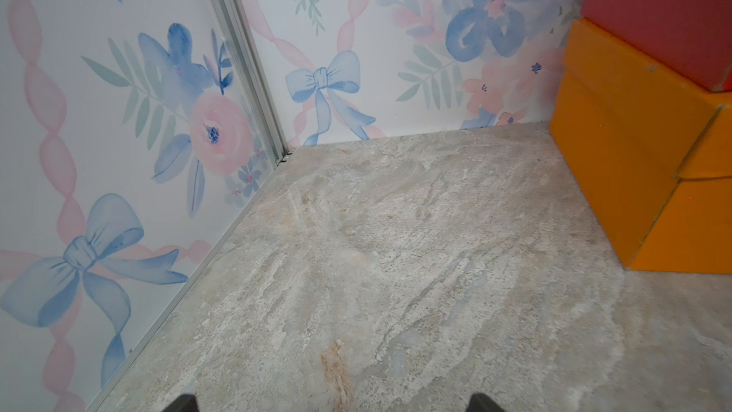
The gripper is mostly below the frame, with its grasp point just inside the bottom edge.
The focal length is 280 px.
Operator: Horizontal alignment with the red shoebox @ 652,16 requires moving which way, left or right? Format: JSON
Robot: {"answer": "right"}
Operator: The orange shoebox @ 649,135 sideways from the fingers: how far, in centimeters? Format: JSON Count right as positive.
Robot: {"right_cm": 21.8}
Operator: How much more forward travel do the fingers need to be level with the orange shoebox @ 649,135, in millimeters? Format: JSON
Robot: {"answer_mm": 144}
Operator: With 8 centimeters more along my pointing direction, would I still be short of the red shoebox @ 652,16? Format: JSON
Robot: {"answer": true}
